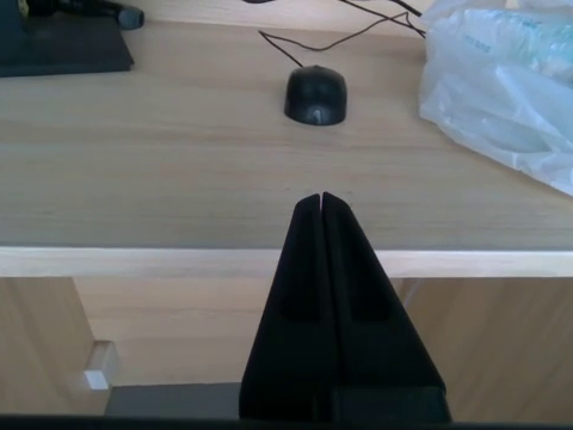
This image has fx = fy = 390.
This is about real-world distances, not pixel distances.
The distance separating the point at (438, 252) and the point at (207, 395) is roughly one hundred one centimetres.
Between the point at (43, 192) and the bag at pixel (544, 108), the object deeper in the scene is the bag at pixel (544, 108).
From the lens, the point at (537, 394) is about fifty-three centimetres away.
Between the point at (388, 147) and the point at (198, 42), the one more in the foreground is the point at (388, 147).
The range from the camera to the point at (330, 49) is forty-nine centimetres.
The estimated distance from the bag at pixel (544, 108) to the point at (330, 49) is thirty centimetres.
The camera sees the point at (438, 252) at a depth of twenty centimetres.
